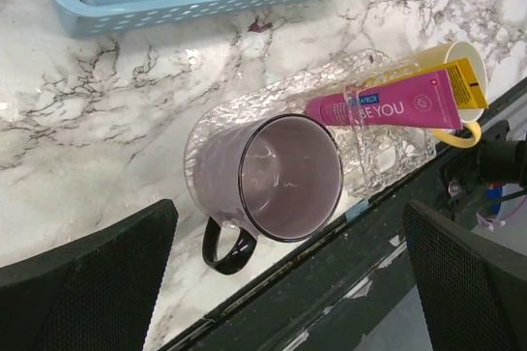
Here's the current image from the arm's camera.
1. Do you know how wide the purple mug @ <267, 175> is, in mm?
111
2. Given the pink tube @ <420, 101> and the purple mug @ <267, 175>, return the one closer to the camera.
pink tube
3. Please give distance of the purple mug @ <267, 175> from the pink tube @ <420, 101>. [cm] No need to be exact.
14
